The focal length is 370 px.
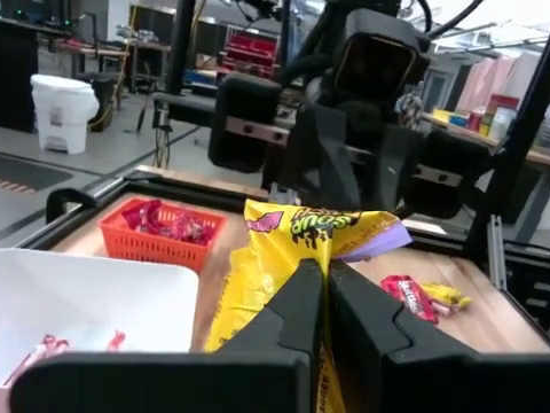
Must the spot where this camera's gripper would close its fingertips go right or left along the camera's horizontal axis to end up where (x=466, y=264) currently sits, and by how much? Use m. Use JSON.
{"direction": "right", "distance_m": 0.378}

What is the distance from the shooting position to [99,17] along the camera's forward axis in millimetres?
4455

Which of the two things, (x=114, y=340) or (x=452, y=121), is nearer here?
(x=114, y=340)

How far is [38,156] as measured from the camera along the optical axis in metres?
3.30

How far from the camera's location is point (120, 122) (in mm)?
4910

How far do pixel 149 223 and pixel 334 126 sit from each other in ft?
1.19

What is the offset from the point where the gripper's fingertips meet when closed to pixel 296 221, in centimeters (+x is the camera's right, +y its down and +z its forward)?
(-0.8, -1.5, 0.7)

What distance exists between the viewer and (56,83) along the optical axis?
10.697 feet

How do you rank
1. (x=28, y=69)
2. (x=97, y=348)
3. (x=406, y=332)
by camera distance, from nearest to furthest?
(x=406, y=332)
(x=97, y=348)
(x=28, y=69)

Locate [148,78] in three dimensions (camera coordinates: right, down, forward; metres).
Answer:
(-1.664, -1.682, 4.960)

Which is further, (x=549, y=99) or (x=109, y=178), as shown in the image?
(x=109, y=178)

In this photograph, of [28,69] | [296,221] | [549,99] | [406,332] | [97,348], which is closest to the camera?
[406,332]

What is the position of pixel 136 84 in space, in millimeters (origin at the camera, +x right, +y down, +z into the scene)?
(-1816, -1608, 4969)

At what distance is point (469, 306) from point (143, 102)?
17.769 feet

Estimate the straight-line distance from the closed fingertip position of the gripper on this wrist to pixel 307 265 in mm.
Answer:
11

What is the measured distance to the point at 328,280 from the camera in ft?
0.30

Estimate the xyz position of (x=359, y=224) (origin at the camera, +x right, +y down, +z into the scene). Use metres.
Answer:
(0.025, 0.005, 0.108)

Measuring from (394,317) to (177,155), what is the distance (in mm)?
4037

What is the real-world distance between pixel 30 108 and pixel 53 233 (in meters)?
3.94

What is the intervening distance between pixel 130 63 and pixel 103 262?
5163mm

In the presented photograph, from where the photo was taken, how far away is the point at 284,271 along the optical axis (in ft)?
0.36

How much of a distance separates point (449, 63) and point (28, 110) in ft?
15.09

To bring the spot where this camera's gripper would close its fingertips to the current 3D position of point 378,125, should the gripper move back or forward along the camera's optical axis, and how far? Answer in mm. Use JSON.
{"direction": "forward", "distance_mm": 137}

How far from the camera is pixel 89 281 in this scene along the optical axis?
37.6 cm

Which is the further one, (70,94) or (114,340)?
(70,94)

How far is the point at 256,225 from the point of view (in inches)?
4.97

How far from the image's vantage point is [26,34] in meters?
3.58
